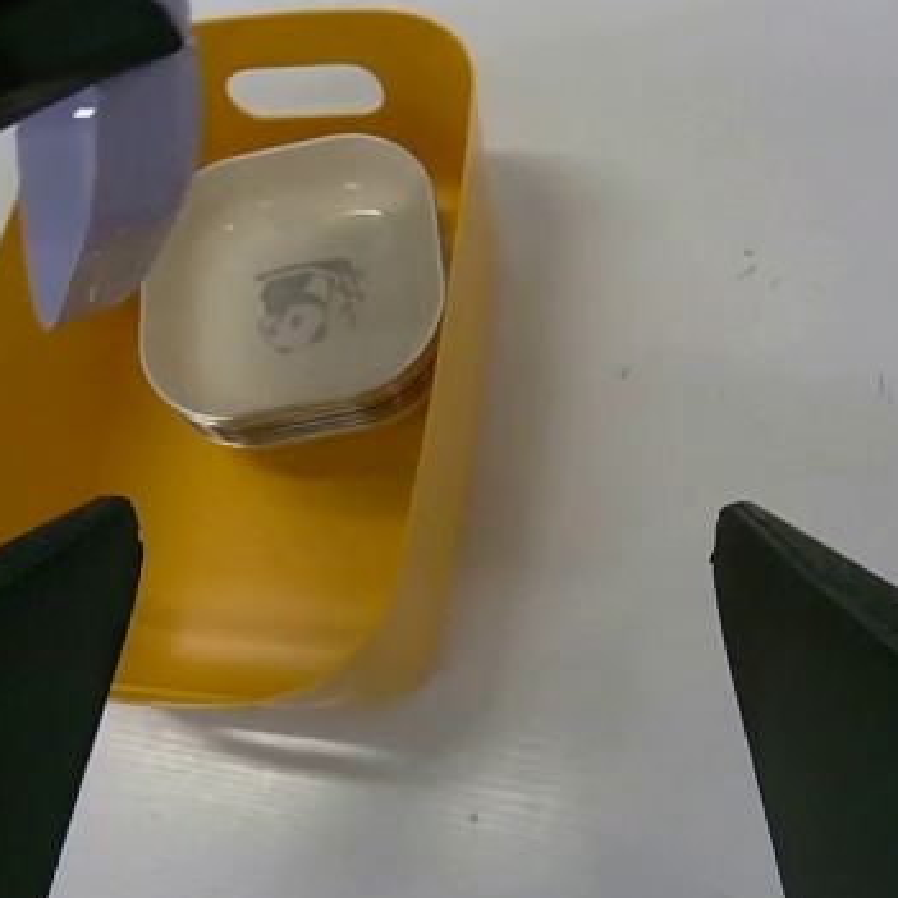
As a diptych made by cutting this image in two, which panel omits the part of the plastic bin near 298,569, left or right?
right
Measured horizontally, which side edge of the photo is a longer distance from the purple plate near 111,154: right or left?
right
